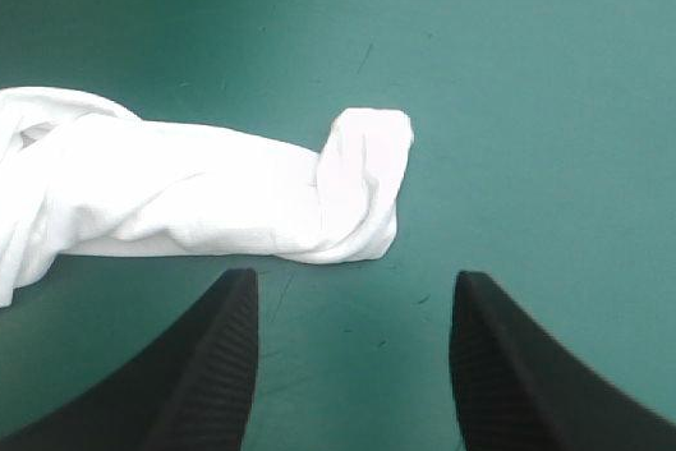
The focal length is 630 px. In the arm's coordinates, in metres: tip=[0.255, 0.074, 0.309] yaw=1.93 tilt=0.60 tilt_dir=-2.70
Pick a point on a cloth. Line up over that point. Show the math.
Cloth: at (51, 171)
Going straight down, the gripper lands at: (370, 305)
Offset right in the image ≈ -0.174 m
Offset up in the image ≈ 0.069 m
Image right, in the arm's axes = (cos(yaw), sin(yaw)) = (cos(1.93), sin(1.93)) = (-0.352, 0.936)
Image up, in the arm's axes = (-sin(yaw), cos(yaw)) = (-0.936, -0.352)
Move = offset right × image right + offset up × image up = -0.174 × (-0.352, 0.936) + 0.069 × (-0.936, -0.352) = (-0.003, -0.187) m
New position = tip + move = (0.255, 0.074) + (-0.003, -0.187) = (0.252, -0.113) m
Distance to move = √((-0.003)² + (-0.187)²) = 0.187 m
Lined up to begin with (within 0.02 m)? 0.187 ≥ 0.02, so no
